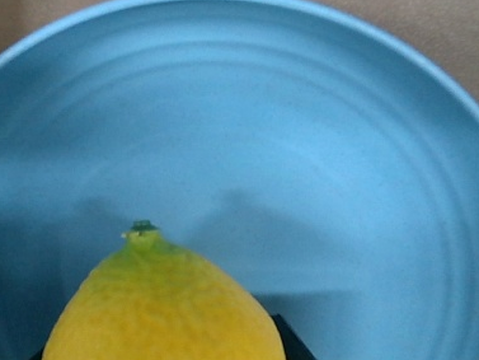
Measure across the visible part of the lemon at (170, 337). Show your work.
Actual size ~ 5.2 cm
Edge pixels: (50, 337), (278, 337)
Size in pixels = 278 - 50 = 228 px
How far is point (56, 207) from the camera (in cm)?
15.9
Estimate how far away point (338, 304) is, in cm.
16.0
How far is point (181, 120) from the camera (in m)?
0.15
